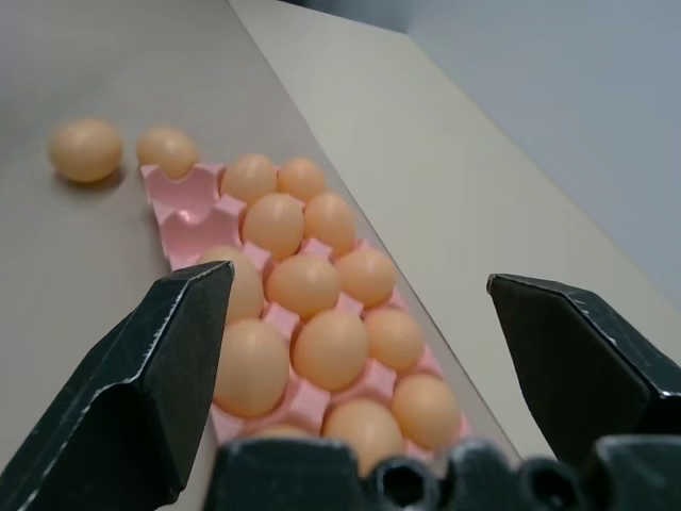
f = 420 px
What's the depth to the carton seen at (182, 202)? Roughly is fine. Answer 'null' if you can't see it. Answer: 29 cm
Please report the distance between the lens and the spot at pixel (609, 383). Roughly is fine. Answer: 6 cm
